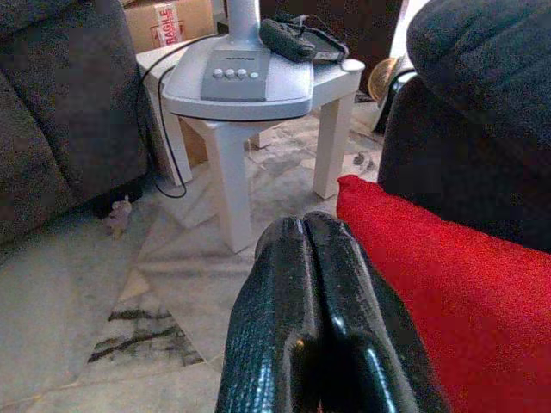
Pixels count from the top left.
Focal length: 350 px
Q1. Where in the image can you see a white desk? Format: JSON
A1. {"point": [331, 86]}

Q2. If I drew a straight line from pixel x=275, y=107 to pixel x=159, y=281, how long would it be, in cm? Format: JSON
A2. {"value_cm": 45.0}

